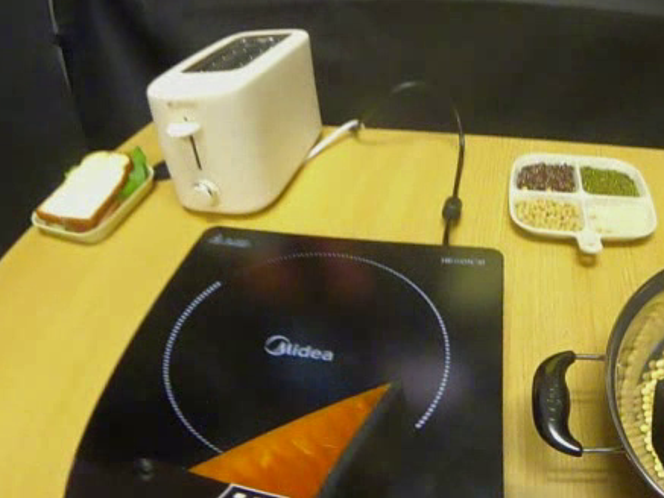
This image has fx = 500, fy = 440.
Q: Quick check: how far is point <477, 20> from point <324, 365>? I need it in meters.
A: It comes to 0.545 meters.
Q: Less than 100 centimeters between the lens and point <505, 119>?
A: Yes
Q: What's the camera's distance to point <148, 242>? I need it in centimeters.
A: Roughly 50.9 centimeters from the viewpoint.
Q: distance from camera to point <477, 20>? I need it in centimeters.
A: 57.3 centimeters, roughly.
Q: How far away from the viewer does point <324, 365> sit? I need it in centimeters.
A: Estimated at 30.1 centimeters.
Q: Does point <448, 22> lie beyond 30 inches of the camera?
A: No
